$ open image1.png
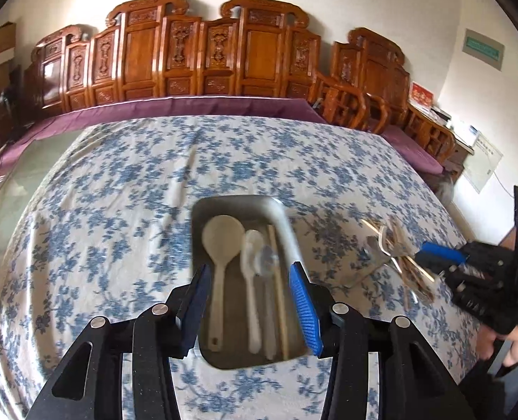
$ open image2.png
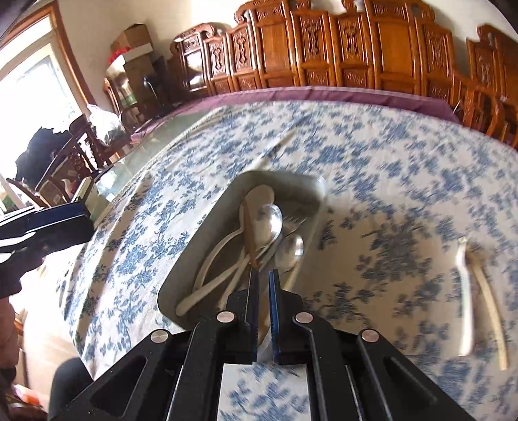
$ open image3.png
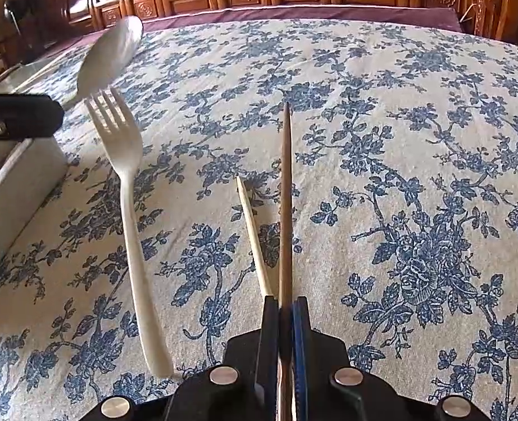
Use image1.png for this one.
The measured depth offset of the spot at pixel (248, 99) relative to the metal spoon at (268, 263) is 77 cm.
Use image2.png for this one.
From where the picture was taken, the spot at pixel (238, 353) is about 6 cm away.
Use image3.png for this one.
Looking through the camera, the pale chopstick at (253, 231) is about 21 cm away.
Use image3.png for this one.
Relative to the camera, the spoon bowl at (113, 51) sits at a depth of 16 cm.
